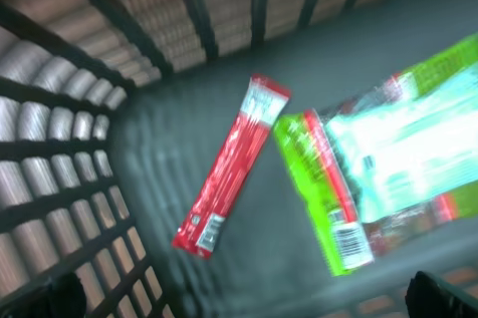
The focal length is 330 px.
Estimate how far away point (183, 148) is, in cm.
27.2
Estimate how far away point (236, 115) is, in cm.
26.5
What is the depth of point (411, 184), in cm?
23.9
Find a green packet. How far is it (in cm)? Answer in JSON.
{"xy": [413, 157], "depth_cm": 23.7}
